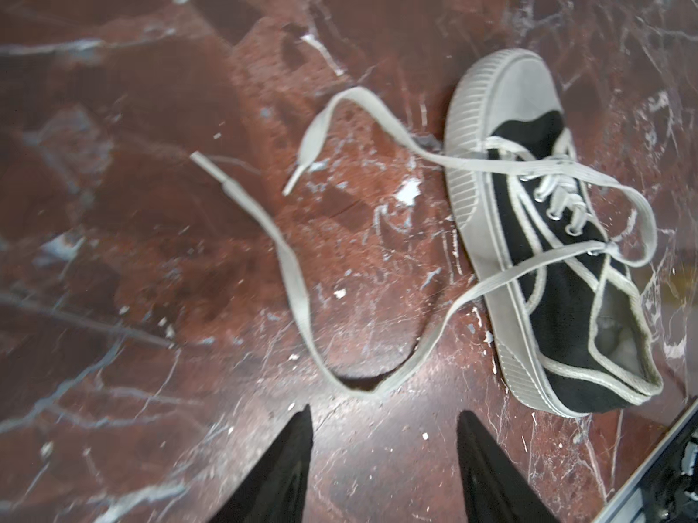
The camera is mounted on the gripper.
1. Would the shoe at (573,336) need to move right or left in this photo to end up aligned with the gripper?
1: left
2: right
1
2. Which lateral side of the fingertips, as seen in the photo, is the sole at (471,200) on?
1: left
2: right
2
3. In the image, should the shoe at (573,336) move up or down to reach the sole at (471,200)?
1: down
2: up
2
